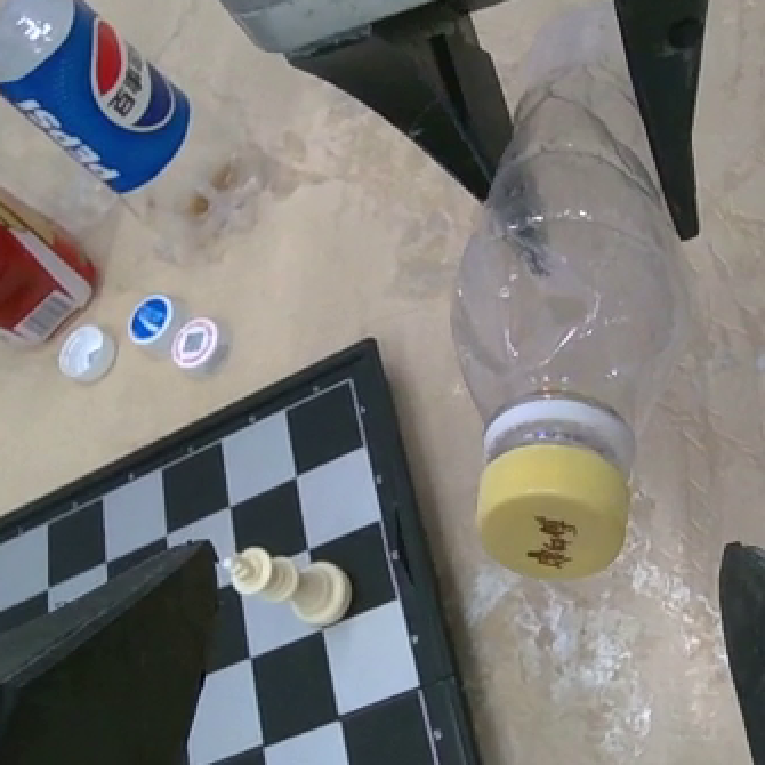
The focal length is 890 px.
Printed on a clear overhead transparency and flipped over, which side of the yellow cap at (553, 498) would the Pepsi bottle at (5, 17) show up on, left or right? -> Right
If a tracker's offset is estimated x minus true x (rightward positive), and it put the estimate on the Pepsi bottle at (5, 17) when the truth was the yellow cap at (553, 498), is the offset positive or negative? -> Negative
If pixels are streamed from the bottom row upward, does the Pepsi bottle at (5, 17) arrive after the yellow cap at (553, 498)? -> Yes
